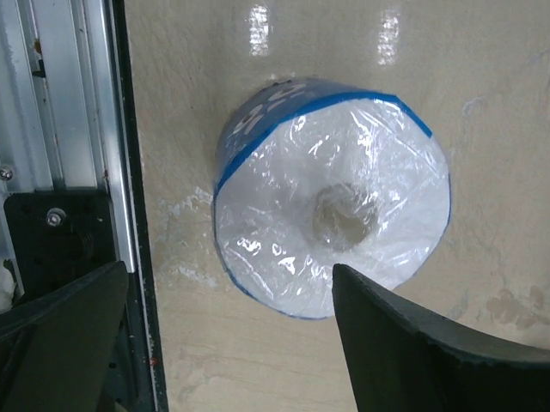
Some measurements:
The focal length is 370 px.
Input: When passing the blue-wrapped roll located at (333,206) over to the aluminium rail located at (72,130), does the object travel leftward in the photo?
Output: yes
Input: In image coordinates where y increases downward, which object has the smaller y value: the blue-wrapped roll located at (333,206) or the aluminium rail located at (72,130)?
Output: the aluminium rail
Input: Moving at the same steady speed straight from the camera, which could the gripper reach first, the aluminium rail located at (72,130) or the blue-wrapped roll located at (333,206)?
Output: the blue-wrapped roll
Input: If both were the same real size, which would look smaller in the photo: the aluminium rail located at (72,130) or the blue-wrapped roll located at (333,206)?
Output: the aluminium rail
Input: If y grows downward from the top of the photo, does the aluminium rail located at (72,130) have a smaller y than the blue-wrapped roll located at (333,206)?
Output: yes
Input: If a crop box centered on the aluminium rail located at (72,130) were slid until it was centered on the blue-wrapped roll located at (333,206), would it slide right or left?
Output: right
